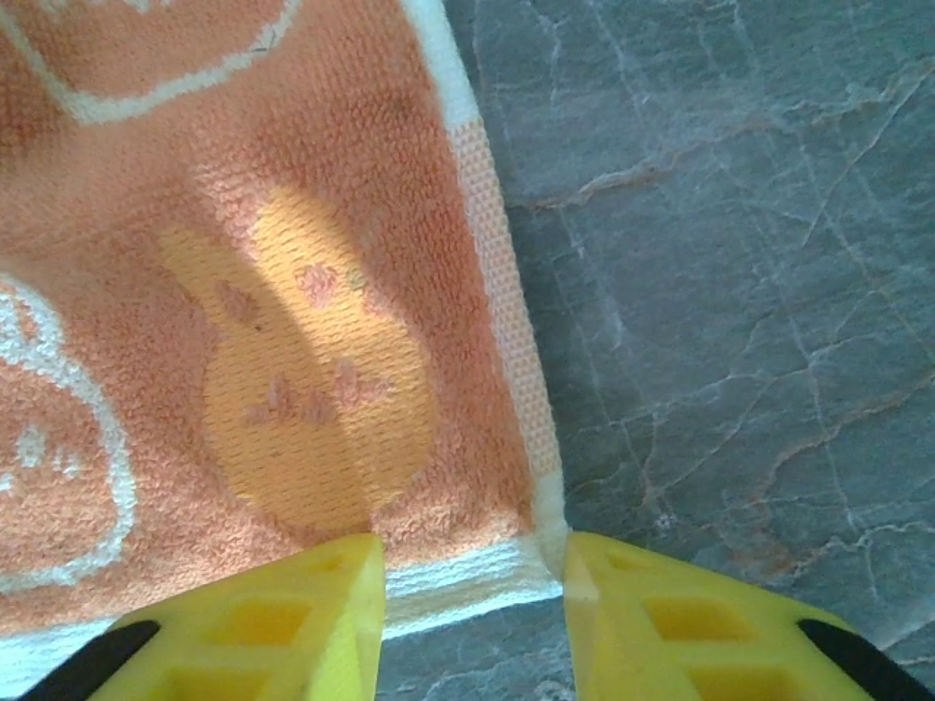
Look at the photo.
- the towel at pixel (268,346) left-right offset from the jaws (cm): 3.5 to the left
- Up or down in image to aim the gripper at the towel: up
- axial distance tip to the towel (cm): 1.7
